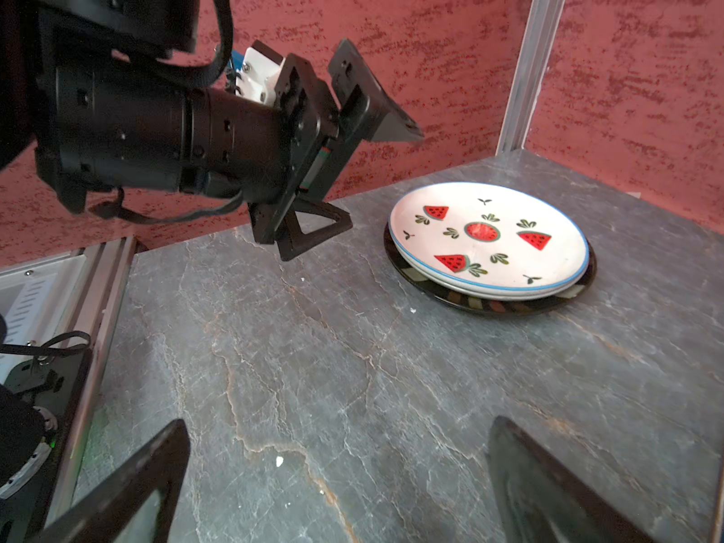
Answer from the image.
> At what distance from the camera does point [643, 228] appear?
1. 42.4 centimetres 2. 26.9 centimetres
1
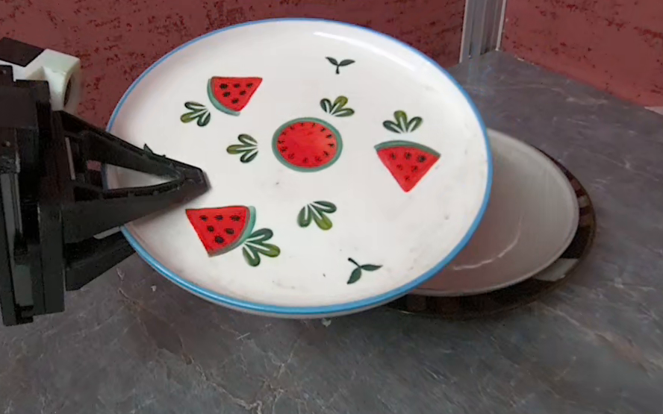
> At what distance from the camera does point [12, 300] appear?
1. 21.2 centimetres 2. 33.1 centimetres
1
